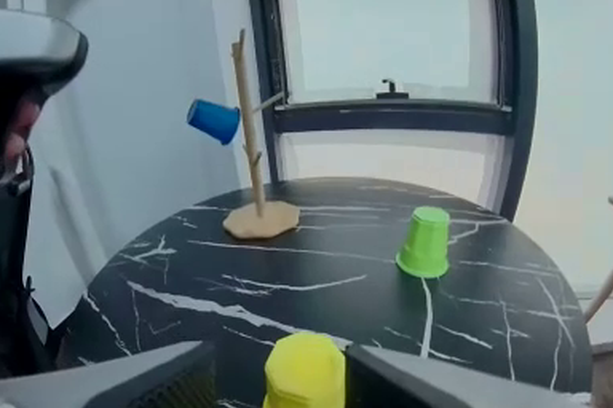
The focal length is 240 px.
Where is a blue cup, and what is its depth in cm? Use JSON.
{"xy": [217, 120], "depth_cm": 37.6}
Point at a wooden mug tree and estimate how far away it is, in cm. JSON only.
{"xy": [264, 219], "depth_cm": 48.7}
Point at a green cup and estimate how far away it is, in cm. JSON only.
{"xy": [423, 255], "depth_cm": 28.5}
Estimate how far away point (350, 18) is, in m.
0.69
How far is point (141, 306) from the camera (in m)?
0.29
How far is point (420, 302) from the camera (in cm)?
26.1
